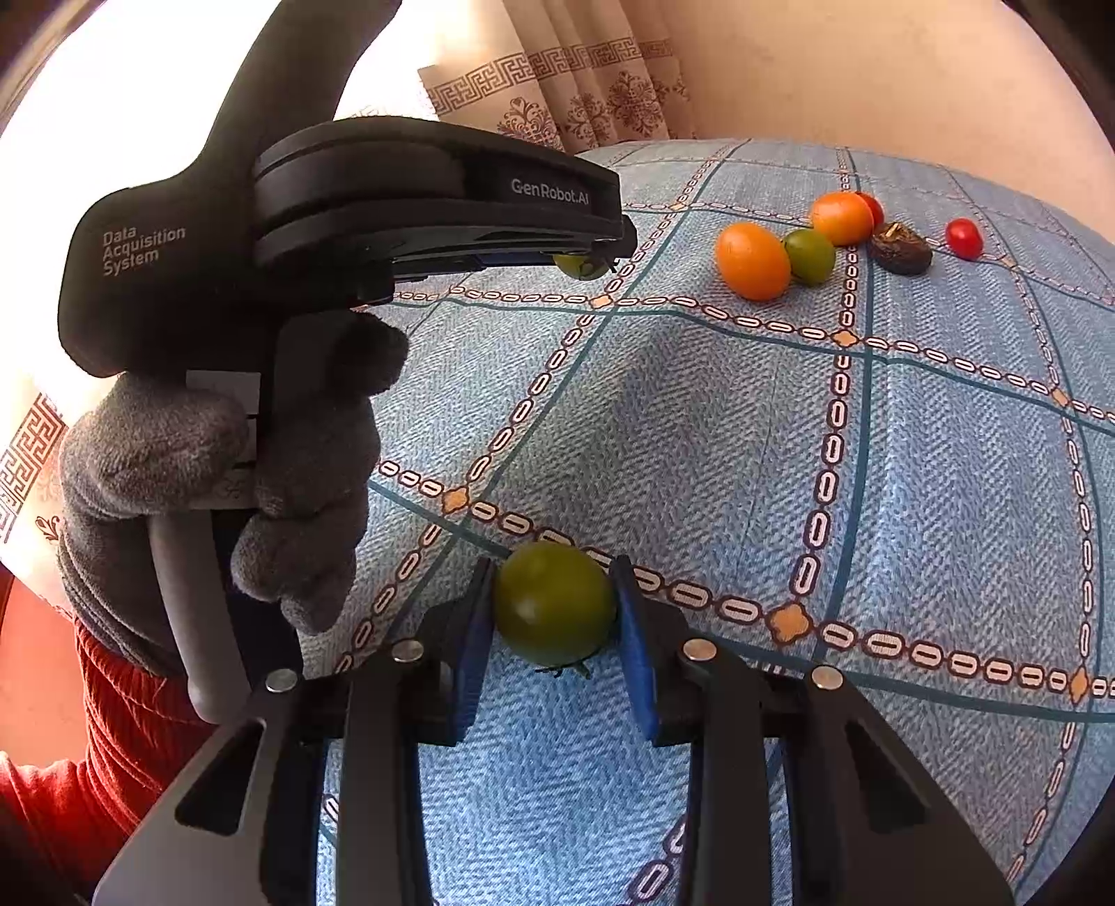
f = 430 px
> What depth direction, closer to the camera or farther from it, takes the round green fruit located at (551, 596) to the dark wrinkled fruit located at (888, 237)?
farther
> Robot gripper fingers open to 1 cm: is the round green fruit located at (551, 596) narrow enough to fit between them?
Nope
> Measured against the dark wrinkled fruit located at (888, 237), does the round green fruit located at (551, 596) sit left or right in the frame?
left
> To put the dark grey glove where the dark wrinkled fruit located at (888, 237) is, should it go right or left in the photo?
right
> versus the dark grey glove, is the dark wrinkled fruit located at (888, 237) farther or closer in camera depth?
farther
